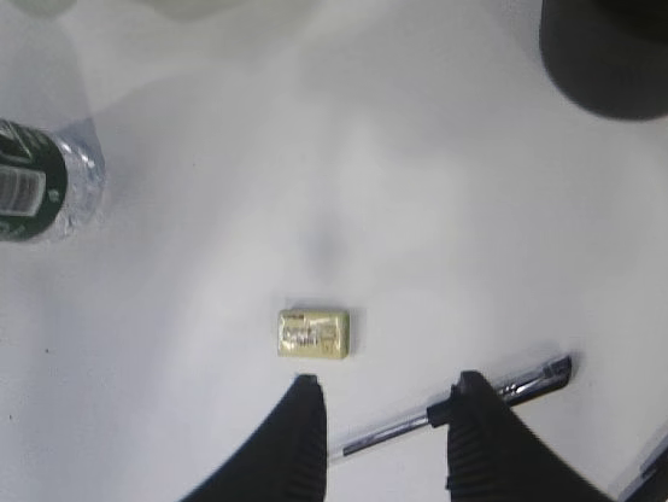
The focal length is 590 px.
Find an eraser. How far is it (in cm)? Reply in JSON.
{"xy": [314, 333], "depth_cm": 28.7}
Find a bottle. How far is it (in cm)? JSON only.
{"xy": [37, 181], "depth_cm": 25.9}
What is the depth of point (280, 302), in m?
0.296
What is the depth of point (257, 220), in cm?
29.5
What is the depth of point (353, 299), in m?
0.291
